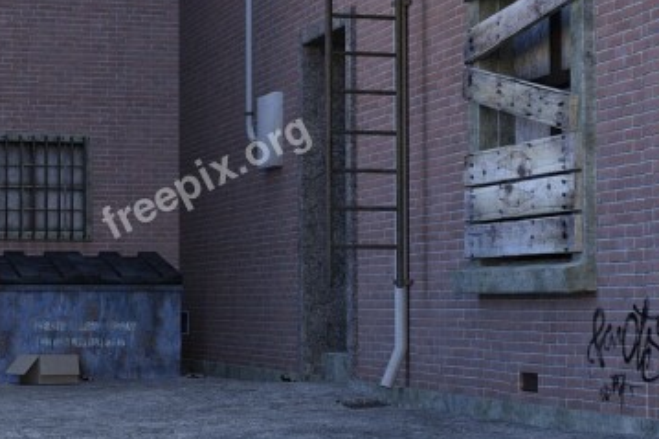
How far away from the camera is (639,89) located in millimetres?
9580

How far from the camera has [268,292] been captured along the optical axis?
634 inches

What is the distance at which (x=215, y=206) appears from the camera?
18.0 meters

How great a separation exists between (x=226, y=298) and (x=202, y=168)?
69.0 inches

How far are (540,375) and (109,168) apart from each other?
30.9 ft

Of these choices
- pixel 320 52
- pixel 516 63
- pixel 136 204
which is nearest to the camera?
pixel 516 63

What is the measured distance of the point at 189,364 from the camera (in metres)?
18.9

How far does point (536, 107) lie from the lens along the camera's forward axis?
34.9 feet

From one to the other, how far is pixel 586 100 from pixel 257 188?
679 cm

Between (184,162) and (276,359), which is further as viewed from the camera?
(184,162)

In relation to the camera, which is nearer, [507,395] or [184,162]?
[507,395]

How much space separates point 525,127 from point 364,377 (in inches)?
131

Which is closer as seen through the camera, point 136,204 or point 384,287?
point 384,287

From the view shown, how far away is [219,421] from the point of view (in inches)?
455

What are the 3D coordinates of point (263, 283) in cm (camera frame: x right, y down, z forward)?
(-68, 66, 1628)

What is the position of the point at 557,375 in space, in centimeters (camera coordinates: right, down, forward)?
(147, 101, 1039)

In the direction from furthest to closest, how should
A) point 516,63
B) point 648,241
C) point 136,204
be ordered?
point 136,204 > point 516,63 > point 648,241

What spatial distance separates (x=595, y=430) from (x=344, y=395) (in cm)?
364

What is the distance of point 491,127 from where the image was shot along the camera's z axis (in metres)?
11.6

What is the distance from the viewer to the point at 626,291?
964cm

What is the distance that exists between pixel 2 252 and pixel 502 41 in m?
9.02

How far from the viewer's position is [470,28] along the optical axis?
11.7 meters

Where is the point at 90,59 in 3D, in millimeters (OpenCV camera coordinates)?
(-2859, -1915, 19000)
